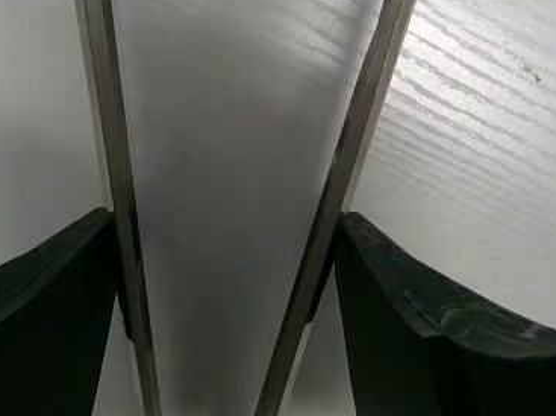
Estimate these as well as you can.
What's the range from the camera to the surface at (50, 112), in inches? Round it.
The depth is 6 in.

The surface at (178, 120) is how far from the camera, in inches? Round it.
Its depth is about 6 in.

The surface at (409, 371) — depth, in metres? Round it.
0.08 m, roughly.

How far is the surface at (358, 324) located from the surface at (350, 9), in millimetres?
It comes to 73 mm.

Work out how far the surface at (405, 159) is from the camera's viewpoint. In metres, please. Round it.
Roughly 0.15 m.

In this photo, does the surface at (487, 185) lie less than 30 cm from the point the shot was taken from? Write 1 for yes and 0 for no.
1

